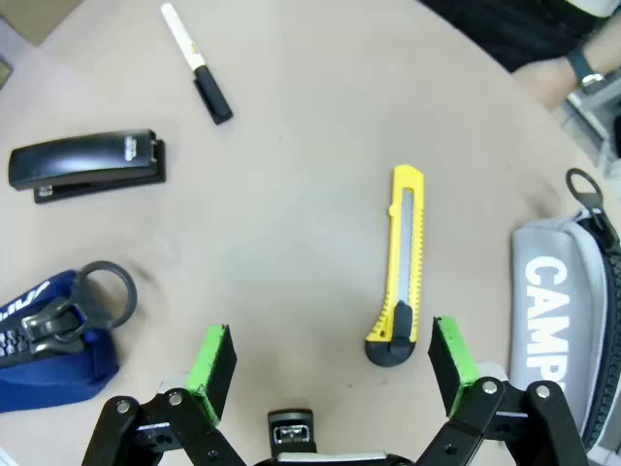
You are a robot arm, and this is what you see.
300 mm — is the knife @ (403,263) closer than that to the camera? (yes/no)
Yes.
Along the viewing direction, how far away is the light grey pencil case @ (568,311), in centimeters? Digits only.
22.3
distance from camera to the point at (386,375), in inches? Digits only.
9.7
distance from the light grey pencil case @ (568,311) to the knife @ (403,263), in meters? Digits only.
0.144
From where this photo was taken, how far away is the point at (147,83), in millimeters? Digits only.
247
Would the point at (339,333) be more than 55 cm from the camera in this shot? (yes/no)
No.
